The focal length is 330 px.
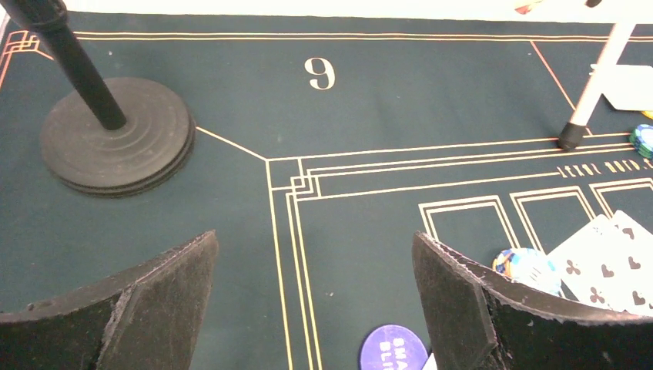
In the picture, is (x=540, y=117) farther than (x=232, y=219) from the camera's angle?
Yes

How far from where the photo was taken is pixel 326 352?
0.218 metres

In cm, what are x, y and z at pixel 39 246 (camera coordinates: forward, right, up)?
(22.2, -19.9, -4.0)

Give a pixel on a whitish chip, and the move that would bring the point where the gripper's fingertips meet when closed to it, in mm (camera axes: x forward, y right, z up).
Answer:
(527, 266), offset (98, 155, -35)

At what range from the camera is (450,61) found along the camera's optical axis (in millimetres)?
376

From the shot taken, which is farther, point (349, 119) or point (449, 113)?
point (449, 113)

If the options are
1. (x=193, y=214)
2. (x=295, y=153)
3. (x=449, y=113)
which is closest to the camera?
(x=193, y=214)

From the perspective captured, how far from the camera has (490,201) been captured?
0.293 metres

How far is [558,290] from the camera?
0.241 metres

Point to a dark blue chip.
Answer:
[394,348]

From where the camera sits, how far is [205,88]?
30.6cm

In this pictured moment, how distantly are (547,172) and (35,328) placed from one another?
1.224 ft

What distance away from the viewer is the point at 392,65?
35.8 centimetres

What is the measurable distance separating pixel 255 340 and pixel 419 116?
0.807 feet

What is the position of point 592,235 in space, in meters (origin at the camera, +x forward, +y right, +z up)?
(0.292, 0.233, -0.043)

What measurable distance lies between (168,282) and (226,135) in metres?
0.202

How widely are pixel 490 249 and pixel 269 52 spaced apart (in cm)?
28.1

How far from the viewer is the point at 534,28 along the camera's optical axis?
434 mm

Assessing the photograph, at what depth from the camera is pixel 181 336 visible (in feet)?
0.367
